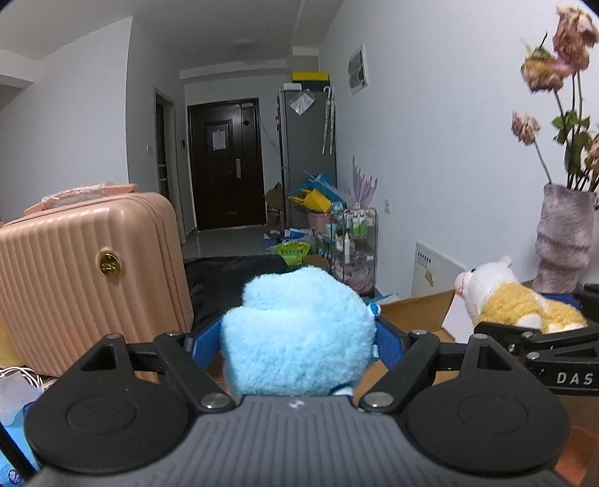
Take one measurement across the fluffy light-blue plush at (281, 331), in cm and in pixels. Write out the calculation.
Actual size ≈ 6.9 cm
Edges: (220, 332), (375, 330)
Size in pixels = √((375 - 220)² + (332 - 330)²) = 155 px
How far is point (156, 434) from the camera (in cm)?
4.3
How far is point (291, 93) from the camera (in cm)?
250.3
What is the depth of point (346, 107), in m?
2.213
